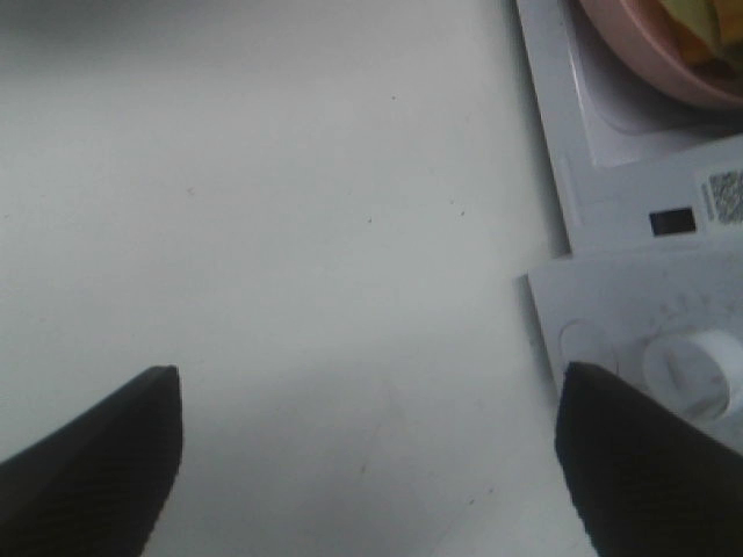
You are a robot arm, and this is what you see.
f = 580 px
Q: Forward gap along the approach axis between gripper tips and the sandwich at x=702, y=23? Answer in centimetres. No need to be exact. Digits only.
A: 23
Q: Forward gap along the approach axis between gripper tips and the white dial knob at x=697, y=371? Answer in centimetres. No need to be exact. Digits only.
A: 9
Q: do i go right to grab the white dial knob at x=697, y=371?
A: yes
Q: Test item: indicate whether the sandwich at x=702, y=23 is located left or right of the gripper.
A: right
